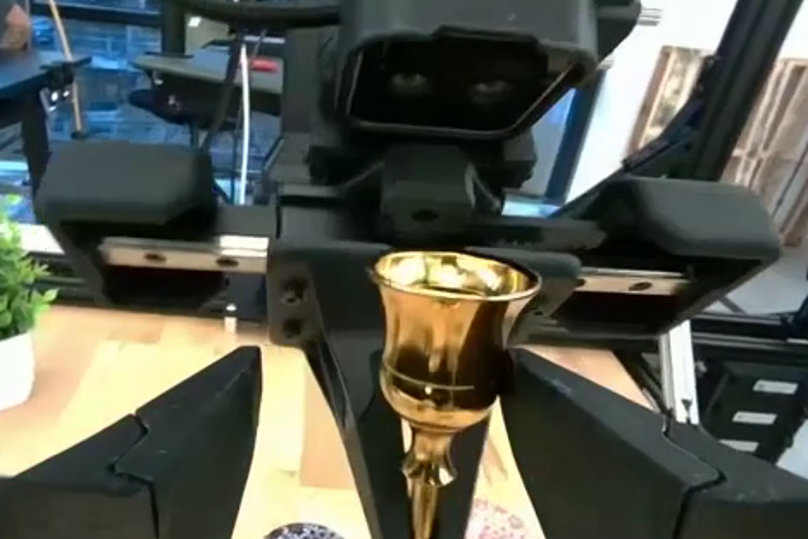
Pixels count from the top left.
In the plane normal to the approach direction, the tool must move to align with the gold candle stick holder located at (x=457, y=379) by 0.015 m to the right and 0.001 m down.
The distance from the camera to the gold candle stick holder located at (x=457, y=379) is 0.109 m.
